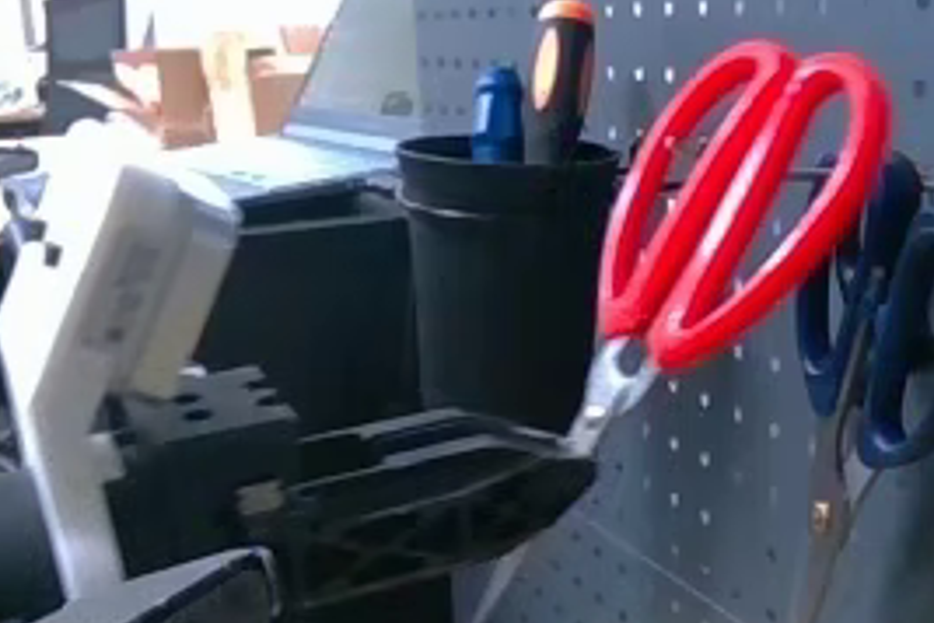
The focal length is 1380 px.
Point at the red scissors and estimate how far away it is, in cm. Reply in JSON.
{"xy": [666, 313], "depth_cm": 30.7}
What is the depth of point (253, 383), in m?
0.292
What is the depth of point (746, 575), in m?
0.552
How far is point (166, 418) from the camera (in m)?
0.269
